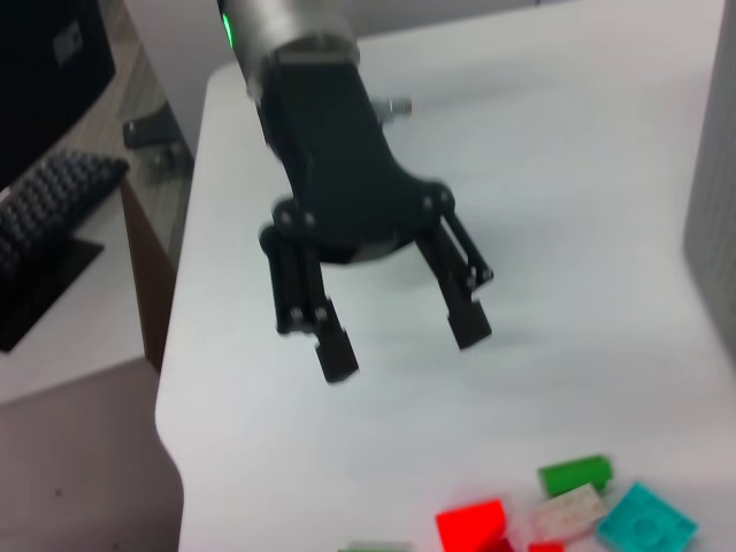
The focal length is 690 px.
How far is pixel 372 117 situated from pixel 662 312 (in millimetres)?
203

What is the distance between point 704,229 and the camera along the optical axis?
0.352m

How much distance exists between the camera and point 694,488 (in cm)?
32.9

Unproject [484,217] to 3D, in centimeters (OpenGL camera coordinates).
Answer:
(7.3, 4.2, -46.6)

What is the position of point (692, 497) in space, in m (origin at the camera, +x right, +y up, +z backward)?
(0.147, -0.101, -0.326)

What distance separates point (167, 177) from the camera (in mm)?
1802

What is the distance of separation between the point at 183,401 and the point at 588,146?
323 millimetres

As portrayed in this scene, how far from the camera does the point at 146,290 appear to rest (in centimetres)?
84.5

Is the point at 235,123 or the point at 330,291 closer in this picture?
the point at 330,291

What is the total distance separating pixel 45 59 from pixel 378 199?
64.1 centimetres

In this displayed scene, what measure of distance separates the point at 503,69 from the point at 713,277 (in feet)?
0.954

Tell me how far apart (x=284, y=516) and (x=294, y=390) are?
7.4cm

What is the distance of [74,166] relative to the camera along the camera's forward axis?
898mm

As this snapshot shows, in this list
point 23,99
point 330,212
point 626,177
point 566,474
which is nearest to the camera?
point 330,212

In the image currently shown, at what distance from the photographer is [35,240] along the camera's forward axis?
0.808 meters

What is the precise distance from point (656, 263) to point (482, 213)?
0.114 m

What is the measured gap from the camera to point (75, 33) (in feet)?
2.655

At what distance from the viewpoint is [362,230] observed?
0.280 metres

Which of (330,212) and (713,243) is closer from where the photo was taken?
(330,212)

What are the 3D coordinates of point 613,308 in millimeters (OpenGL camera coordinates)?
(137, -16, -401)

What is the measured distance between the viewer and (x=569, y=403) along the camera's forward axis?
0.367 metres

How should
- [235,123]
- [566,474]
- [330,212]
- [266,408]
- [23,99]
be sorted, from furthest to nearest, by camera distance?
[23,99]
[235,123]
[266,408]
[566,474]
[330,212]

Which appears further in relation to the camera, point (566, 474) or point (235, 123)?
point (235, 123)
